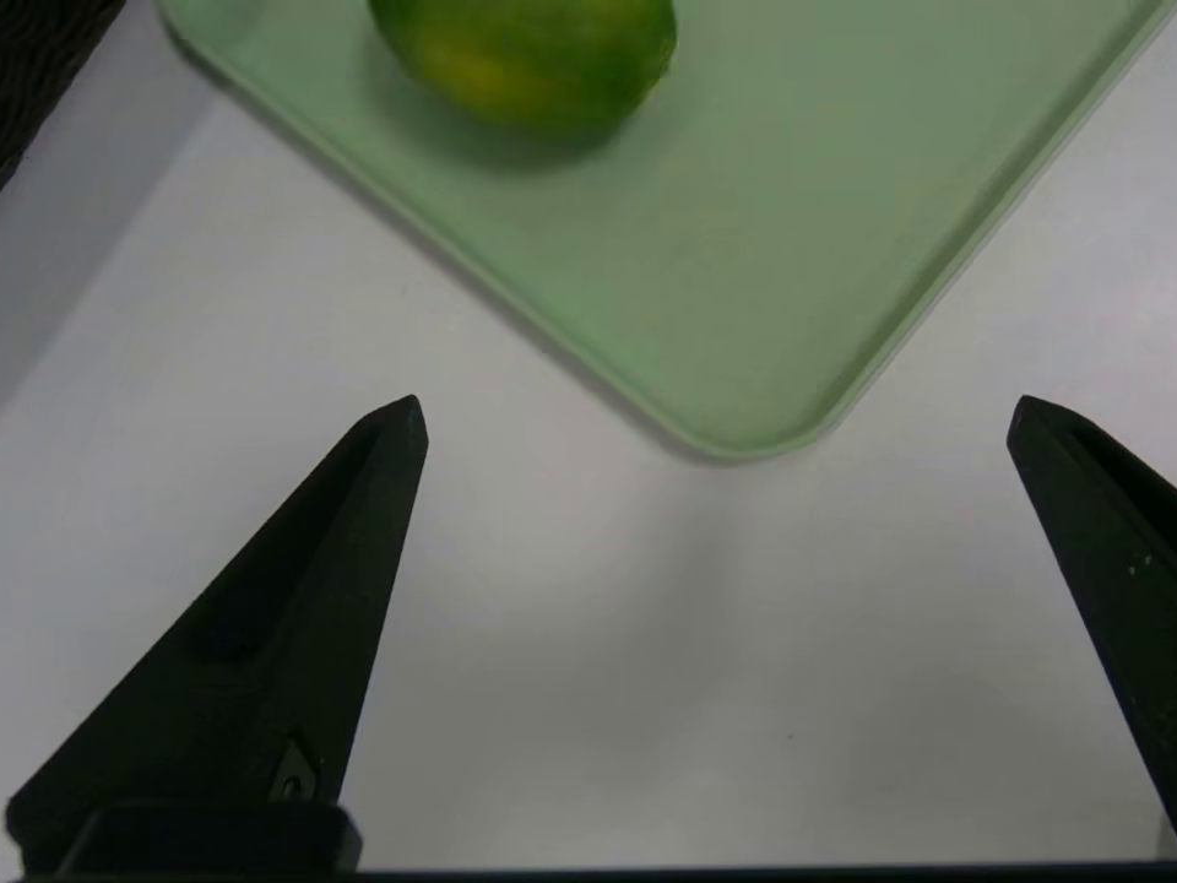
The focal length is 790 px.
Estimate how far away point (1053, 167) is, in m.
0.229
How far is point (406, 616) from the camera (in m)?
0.258
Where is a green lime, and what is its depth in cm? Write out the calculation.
Position in the image: (547, 65)
Endpoints: (405, 66), (666, 66)
Size in the image = 666 − 405 = 261 px
True size ≈ 6.8 cm
Distance from the camera = focal length × true size / size in the image = 790 × 6.8 / 261 = 20.6 cm
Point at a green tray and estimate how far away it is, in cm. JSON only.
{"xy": [727, 249], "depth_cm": 24.0}
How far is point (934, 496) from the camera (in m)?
0.234
